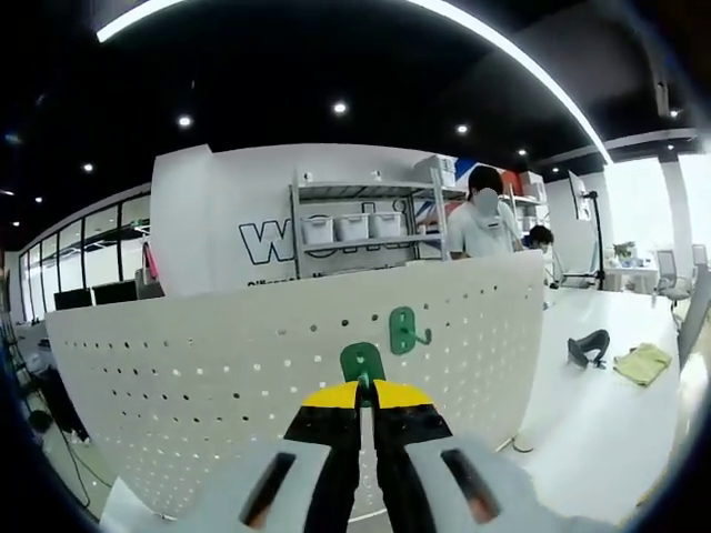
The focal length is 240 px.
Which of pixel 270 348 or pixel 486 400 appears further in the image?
pixel 486 400

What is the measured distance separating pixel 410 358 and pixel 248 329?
0.476ft

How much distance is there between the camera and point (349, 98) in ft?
6.471

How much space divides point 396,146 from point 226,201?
7.637 feet

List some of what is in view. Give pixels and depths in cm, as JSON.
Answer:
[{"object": "white pegboard", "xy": [200, 365], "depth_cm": 14.7}, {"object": "green hook", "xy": [361, 361], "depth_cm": 13.4}]

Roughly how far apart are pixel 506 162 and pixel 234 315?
4867 millimetres

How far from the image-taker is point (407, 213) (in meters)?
2.942

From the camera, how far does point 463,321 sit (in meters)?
0.228

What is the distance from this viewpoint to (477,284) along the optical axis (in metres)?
0.232

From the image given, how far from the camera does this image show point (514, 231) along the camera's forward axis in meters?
1.298

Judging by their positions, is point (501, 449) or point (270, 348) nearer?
point (270, 348)

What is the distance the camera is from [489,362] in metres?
0.248

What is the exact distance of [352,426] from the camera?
0.227ft

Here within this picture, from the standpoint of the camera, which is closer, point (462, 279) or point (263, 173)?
point (462, 279)

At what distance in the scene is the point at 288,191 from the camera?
2437 mm

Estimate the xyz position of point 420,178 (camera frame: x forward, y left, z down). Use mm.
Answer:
(2812, -773, -1218)

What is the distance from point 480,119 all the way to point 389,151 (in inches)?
54.96

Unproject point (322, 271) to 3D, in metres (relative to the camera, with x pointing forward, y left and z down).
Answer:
(2.558, 0.419, -0.006)
